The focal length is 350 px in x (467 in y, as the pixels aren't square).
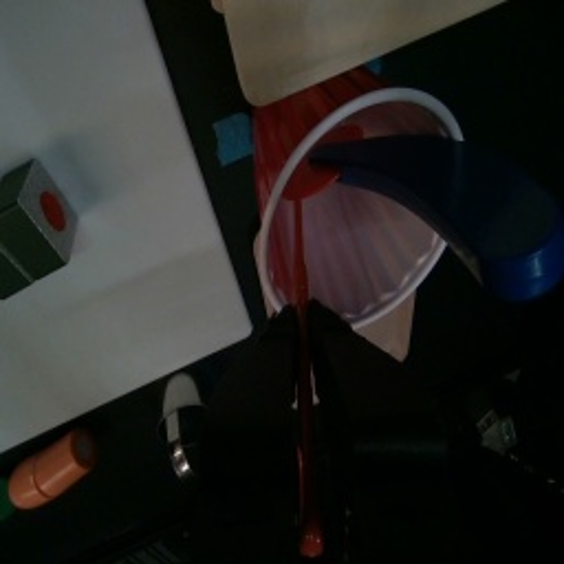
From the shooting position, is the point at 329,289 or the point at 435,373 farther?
the point at 435,373

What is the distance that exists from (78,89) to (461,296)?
16.24 inches

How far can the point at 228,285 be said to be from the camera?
0.307m

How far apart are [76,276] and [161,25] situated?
6.09 inches

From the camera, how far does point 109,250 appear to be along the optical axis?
258 mm

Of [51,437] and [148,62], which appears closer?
[148,62]

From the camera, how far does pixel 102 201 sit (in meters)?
0.237

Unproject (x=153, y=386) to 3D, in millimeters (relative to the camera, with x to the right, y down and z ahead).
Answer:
(-134, 80, 351)

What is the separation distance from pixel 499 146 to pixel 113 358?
380 mm

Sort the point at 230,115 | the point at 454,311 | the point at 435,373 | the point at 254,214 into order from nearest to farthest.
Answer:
the point at 230,115, the point at 254,214, the point at 454,311, the point at 435,373

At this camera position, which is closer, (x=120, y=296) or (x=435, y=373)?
(x=120, y=296)

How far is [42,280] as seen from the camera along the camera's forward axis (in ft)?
0.840

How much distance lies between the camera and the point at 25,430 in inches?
13.13

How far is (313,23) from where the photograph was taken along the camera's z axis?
12.5 cm

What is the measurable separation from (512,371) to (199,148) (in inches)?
21.13

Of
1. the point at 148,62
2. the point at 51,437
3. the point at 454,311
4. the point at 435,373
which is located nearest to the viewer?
the point at 148,62

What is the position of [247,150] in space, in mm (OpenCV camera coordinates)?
(-26, -71, 247)

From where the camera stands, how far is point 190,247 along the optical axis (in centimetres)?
27.6

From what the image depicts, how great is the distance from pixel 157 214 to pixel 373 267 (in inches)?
6.19

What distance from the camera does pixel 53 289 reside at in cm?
26.3

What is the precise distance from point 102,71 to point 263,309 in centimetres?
19.7

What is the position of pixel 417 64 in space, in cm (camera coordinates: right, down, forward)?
(9.7, -11.9, 24.8)

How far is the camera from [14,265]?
0.202 metres
